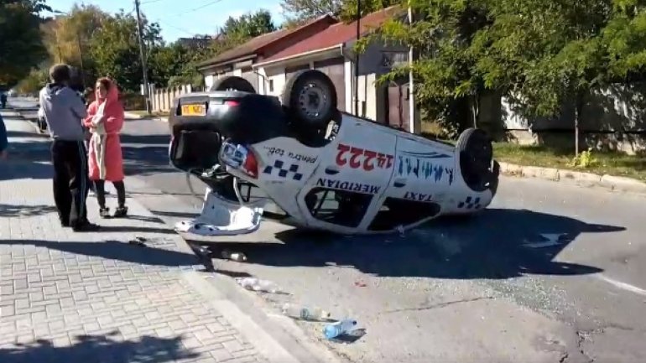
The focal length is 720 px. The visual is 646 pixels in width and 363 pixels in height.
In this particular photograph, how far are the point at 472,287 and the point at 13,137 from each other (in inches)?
888

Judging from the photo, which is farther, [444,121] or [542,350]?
[444,121]

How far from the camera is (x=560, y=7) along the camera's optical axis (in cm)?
1338

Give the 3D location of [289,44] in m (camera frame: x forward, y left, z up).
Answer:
(36.16, 1.66, 6.91)

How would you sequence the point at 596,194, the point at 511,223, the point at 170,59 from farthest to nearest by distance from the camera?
1. the point at 170,59
2. the point at 596,194
3. the point at 511,223

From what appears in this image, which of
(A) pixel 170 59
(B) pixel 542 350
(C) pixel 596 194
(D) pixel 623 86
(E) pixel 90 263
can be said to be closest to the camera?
(B) pixel 542 350

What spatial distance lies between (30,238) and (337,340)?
4.26 meters

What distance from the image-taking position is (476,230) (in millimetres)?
8406

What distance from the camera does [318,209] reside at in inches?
296

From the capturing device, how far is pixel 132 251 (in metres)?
7.02

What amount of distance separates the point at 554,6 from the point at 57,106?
9474 millimetres

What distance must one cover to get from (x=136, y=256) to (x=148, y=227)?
1433 mm

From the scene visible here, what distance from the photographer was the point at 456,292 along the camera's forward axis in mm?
5969

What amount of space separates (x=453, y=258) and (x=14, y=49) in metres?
23.1

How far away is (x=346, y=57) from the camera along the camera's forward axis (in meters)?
24.6

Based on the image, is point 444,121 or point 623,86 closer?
point 623,86

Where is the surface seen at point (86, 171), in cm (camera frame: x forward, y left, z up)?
(786, 258, 11)

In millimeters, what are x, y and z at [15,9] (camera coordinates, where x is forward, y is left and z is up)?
(25234, 10772, 6025)

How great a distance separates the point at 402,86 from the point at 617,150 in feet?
24.4

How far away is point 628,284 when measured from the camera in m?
6.18

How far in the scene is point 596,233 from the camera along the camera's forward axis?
26.8ft

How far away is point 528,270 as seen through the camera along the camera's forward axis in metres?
6.62
